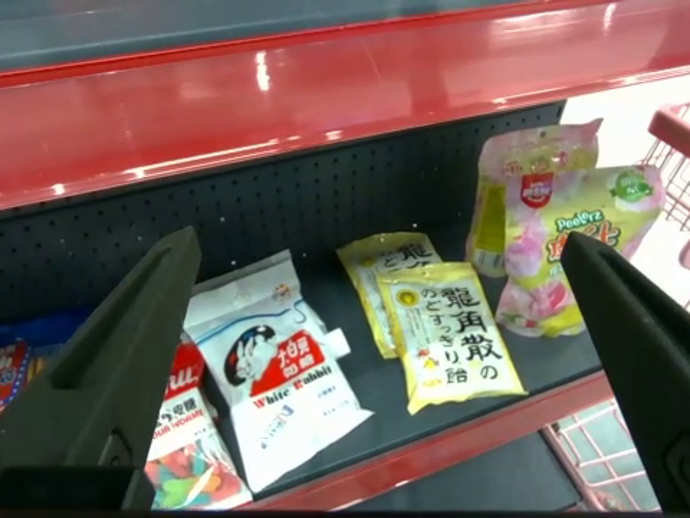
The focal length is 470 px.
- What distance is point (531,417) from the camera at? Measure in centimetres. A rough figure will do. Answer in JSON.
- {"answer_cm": 54}
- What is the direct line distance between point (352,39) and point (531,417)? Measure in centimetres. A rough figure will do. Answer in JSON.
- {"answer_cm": 50}
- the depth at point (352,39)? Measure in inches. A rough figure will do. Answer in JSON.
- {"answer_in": 7}
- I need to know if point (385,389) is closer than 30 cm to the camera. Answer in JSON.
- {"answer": false}
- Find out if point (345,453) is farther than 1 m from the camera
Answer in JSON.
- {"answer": false}
